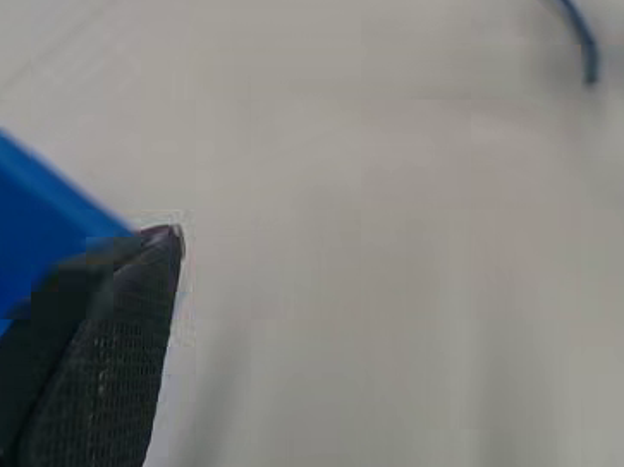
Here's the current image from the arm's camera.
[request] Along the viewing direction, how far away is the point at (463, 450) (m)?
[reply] 0.199 m
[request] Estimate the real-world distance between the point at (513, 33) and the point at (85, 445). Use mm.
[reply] 364 mm
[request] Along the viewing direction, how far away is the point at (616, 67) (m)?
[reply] 0.347 m
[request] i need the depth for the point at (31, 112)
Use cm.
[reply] 36.0 cm
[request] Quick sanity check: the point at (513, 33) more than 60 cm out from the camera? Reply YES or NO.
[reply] NO
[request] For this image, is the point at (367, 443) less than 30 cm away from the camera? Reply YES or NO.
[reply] YES
